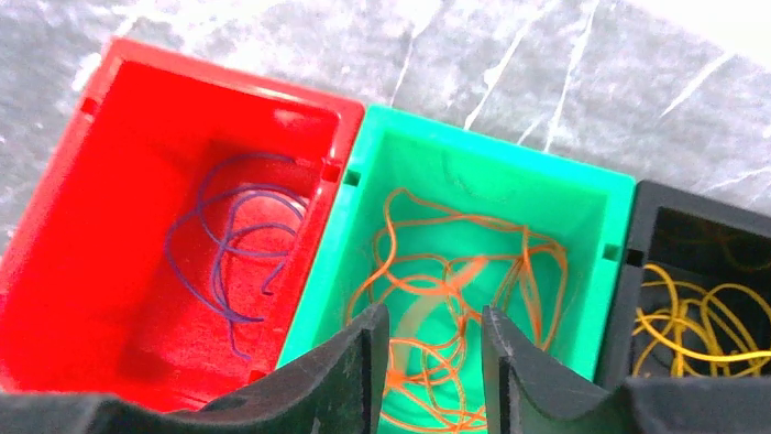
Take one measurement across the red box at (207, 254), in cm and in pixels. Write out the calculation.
Real span ≈ 12.0 cm
Edge pixels: (34, 195), (302, 287)
Span in pixels = √((302 - 34)² + (287 - 195)²) = 283 px
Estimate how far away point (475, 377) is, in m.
0.259
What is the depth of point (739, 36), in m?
0.302
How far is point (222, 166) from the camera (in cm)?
28.0
